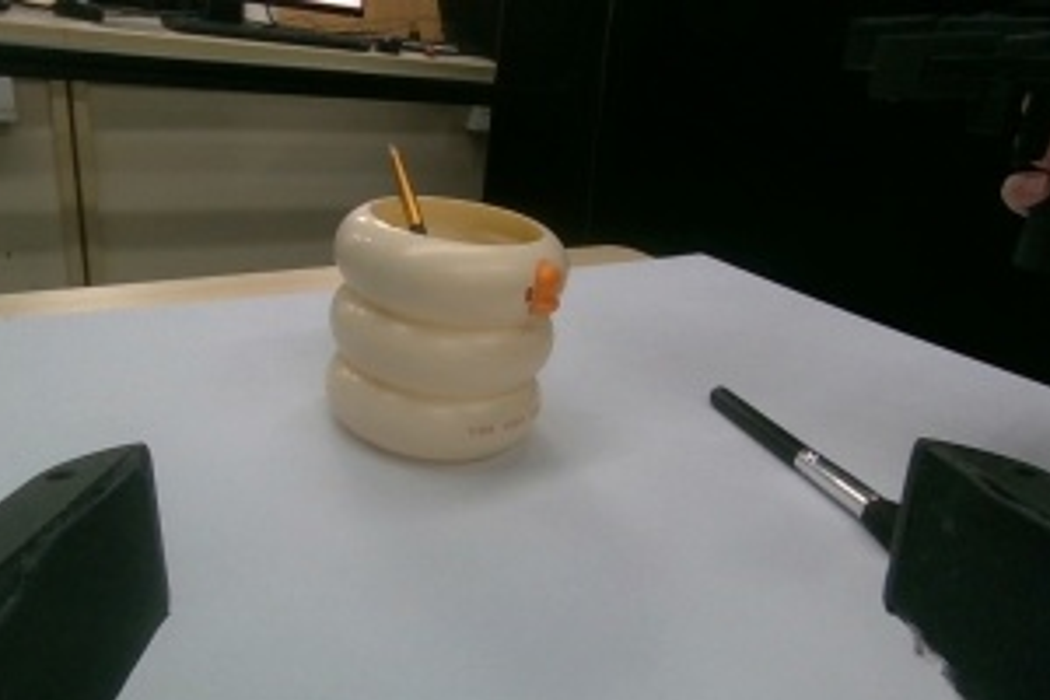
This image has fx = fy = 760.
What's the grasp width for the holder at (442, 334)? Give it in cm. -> 9.4 cm
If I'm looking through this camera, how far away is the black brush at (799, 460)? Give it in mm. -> 372 mm
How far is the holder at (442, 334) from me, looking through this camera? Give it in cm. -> 30.8 cm
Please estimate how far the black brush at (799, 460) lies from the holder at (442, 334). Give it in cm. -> 19.4 cm
